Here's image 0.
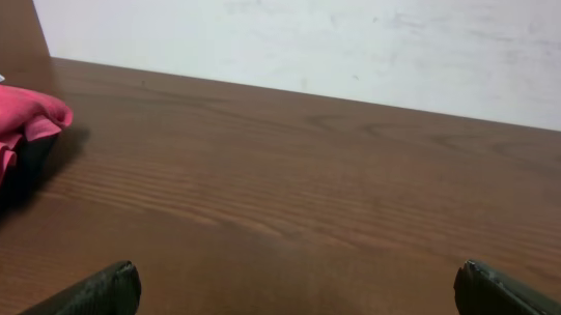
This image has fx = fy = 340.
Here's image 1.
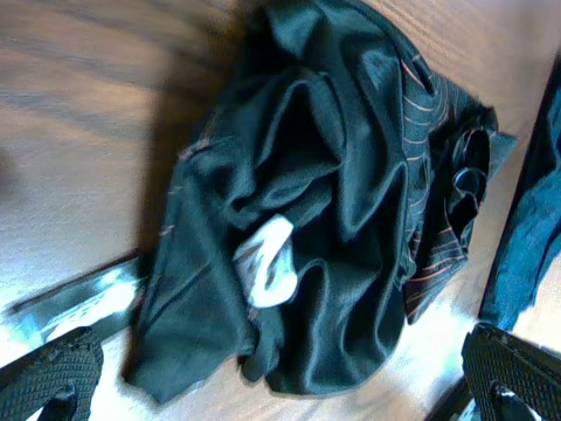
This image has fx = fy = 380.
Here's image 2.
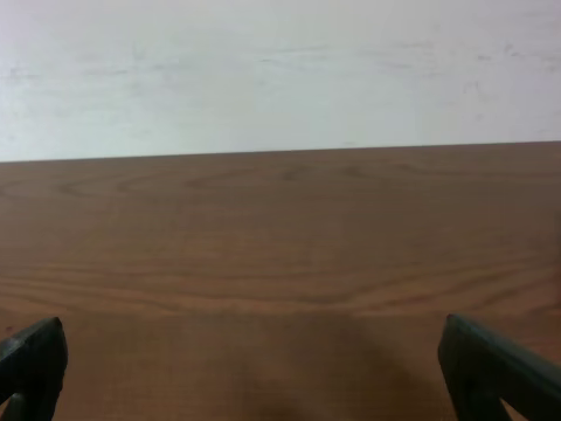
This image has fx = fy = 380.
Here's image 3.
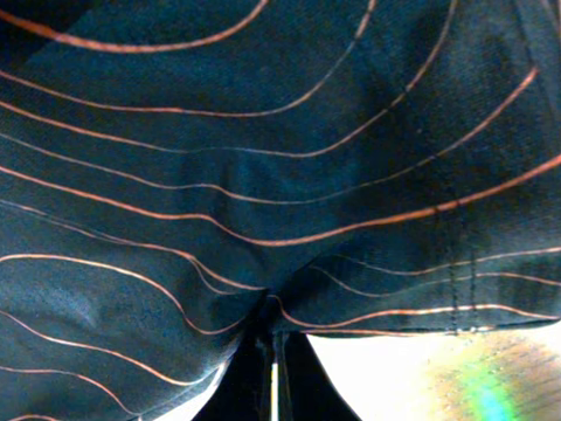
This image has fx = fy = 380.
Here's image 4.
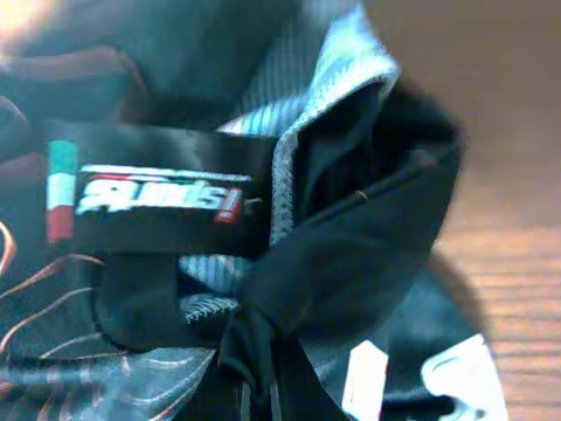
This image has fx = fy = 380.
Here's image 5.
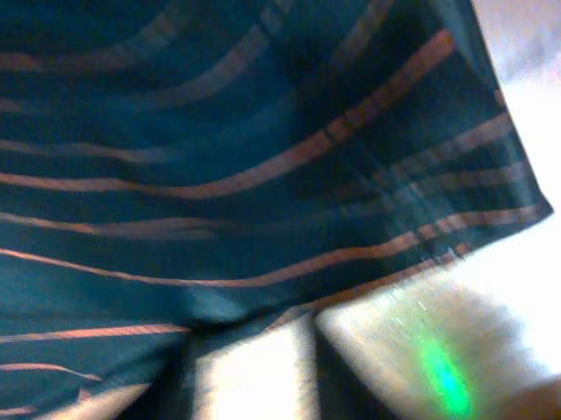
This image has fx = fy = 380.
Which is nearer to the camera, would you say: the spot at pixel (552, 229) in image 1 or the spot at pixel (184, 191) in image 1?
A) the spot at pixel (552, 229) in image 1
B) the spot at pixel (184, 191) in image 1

B)

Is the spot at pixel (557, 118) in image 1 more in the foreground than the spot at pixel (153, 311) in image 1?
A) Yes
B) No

B)

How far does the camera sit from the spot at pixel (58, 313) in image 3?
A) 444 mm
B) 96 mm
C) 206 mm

B)

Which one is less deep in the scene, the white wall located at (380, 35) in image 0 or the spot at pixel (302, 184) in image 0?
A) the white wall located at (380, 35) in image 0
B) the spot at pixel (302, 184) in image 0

B)

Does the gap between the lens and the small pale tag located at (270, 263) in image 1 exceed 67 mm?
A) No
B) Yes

B)

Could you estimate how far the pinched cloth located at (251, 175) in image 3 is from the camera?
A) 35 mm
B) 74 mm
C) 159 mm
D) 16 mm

B)

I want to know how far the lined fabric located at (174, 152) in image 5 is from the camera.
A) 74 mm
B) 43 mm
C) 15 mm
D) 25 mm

A)

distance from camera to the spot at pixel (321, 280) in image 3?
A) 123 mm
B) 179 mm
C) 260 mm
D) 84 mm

D)

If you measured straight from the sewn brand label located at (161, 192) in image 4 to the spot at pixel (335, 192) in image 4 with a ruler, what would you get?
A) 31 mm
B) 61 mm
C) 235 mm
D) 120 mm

B)

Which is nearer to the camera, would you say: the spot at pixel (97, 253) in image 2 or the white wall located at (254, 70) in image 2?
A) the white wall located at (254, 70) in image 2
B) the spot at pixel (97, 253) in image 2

B)

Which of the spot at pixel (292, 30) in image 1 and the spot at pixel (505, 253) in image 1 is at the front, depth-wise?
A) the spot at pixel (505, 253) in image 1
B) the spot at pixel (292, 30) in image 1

B)

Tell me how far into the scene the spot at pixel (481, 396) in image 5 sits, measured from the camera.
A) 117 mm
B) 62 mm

A)

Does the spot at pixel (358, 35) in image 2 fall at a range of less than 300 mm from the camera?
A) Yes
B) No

B)

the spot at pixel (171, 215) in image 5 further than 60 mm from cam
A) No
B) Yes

B)

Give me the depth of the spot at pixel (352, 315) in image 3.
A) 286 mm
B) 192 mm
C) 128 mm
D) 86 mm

D)

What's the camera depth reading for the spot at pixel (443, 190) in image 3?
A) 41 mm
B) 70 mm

B)

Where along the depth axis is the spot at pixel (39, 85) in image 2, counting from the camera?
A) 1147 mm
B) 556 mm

B)

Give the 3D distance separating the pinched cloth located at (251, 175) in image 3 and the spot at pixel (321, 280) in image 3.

28 mm

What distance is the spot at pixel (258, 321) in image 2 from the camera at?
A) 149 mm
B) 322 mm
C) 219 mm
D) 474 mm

B)

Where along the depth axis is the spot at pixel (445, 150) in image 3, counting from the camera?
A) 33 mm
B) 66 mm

B)

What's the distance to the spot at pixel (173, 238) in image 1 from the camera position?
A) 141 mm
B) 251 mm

A)

